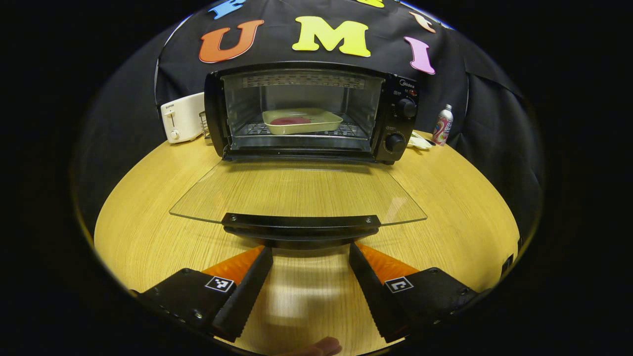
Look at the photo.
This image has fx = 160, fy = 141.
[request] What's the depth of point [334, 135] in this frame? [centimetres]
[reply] 24 centimetres
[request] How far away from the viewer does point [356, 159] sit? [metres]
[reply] 0.25 metres
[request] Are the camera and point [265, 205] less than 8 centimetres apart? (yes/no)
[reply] no
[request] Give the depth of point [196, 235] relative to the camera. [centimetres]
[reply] 14 centimetres
